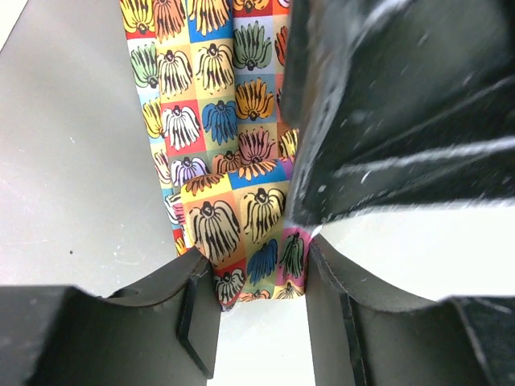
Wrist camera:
| the fabric at (208, 58) depth (cm) | 13 |
| the fabric at (208, 58) left or right of hand | left |
